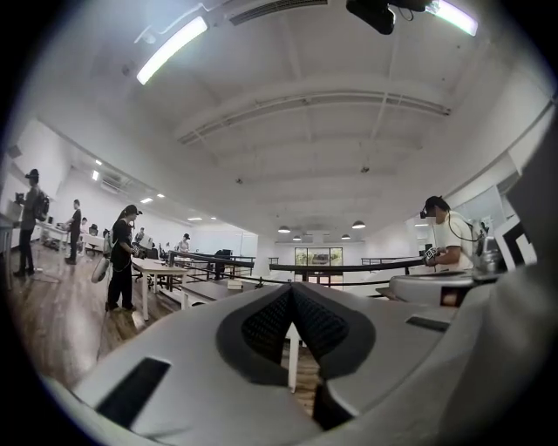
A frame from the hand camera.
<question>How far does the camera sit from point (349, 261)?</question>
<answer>7.01 meters.</answer>
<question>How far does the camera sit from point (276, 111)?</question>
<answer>1.82 meters.</answer>
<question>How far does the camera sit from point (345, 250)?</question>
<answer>7.30 meters.</answer>
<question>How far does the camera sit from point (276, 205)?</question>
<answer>5.93 meters.</answer>
